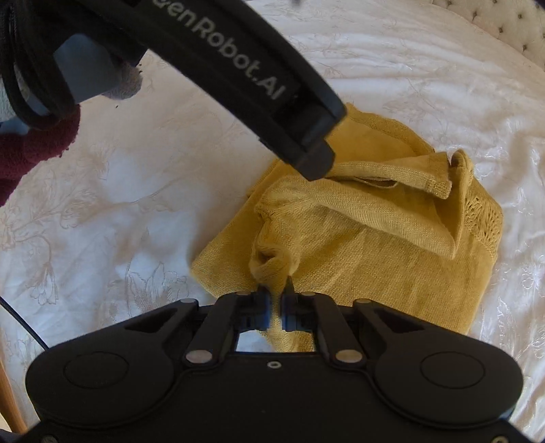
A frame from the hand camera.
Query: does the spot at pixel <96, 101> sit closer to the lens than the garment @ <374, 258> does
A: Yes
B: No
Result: B
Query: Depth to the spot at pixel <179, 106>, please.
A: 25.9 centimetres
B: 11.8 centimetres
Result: A
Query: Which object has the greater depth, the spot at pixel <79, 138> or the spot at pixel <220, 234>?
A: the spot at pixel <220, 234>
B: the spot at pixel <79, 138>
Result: B
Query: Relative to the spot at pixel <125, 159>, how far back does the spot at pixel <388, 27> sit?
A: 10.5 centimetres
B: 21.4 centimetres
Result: B
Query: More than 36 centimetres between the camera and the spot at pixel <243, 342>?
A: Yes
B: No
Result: B
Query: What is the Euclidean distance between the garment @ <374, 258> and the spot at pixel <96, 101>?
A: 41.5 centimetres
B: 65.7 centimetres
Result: A
